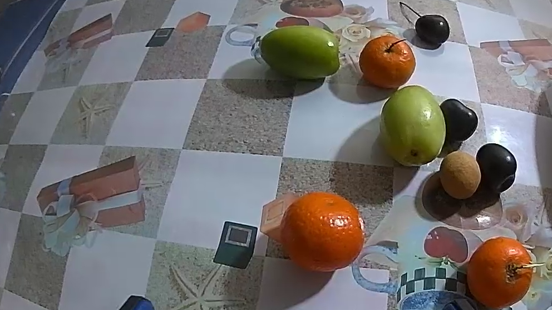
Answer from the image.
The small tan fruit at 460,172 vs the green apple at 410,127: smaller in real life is the small tan fruit.
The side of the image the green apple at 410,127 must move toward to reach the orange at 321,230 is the left.
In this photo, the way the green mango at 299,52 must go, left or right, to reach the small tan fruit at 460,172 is right.
